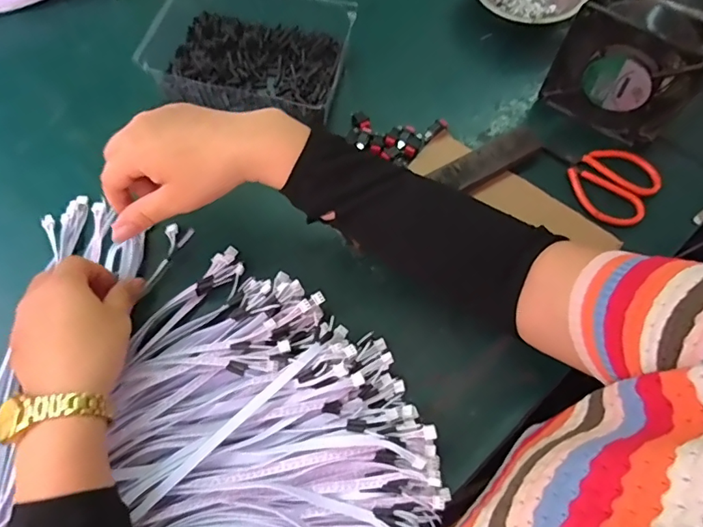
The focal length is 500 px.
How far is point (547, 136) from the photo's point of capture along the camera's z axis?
21.38 inches

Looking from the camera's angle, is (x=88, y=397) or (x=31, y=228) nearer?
(x=88, y=397)

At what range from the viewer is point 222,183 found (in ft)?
1.151

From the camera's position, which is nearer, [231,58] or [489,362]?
[489,362]

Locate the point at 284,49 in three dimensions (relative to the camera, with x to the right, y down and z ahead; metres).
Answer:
(-0.071, -0.225, 0.527)

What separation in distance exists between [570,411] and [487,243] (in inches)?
5.01

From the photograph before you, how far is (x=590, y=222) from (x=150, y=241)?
0.400 meters

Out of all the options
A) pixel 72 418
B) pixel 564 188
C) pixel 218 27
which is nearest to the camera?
pixel 72 418

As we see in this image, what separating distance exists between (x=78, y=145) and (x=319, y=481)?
15.05 inches

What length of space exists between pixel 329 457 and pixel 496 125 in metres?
0.358

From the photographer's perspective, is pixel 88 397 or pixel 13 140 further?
pixel 13 140

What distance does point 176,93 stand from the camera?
0.487 m

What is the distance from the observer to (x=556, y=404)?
1.567ft

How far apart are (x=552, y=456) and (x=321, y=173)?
22.4 centimetres

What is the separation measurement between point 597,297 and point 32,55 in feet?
2.000

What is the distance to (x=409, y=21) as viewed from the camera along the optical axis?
559 millimetres

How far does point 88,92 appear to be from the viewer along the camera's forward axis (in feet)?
1.715

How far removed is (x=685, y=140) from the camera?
1.611ft

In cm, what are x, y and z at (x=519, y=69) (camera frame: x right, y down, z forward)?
(18.6, -21.4, 55.0)

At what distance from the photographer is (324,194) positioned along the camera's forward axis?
0.349 m

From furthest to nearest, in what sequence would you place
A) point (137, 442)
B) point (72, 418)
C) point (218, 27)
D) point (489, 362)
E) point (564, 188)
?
1. point (218, 27)
2. point (564, 188)
3. point (489, 362)
4. point (137, 442)
5. point (72, 418)

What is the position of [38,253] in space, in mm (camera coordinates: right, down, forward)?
(-270, -9, 438)

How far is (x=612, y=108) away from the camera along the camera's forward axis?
0.476 metres
